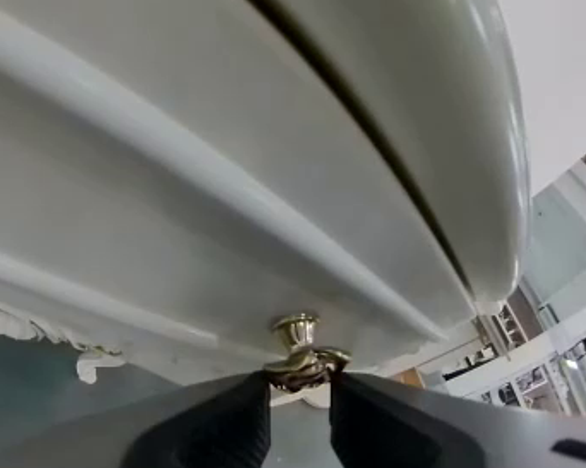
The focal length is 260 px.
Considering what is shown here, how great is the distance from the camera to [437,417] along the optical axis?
55 mm

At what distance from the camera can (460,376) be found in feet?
7.78

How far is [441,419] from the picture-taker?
2.12 inches

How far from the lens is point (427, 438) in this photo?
0.05 meters

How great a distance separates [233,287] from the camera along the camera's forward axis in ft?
0.28

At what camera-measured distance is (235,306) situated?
94 millimetres

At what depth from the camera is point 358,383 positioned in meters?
0.08

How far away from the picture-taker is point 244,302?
0.09 m
